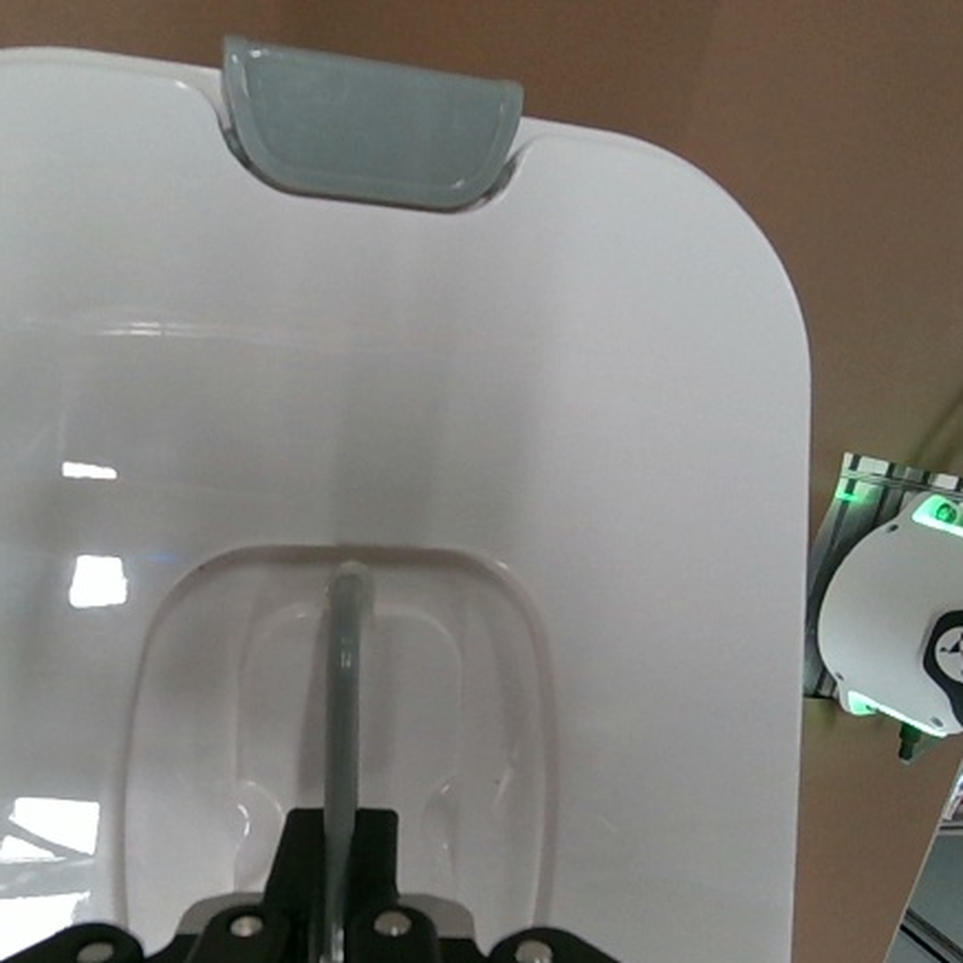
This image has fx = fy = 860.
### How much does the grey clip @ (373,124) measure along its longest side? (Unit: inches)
2.2 inches.

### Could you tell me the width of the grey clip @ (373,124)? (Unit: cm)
2.6 centimetres.

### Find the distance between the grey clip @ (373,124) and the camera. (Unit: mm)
165 millimetres.

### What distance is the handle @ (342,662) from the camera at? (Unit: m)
0.171 metres.

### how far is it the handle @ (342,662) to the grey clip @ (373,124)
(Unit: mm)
106 millimetres.

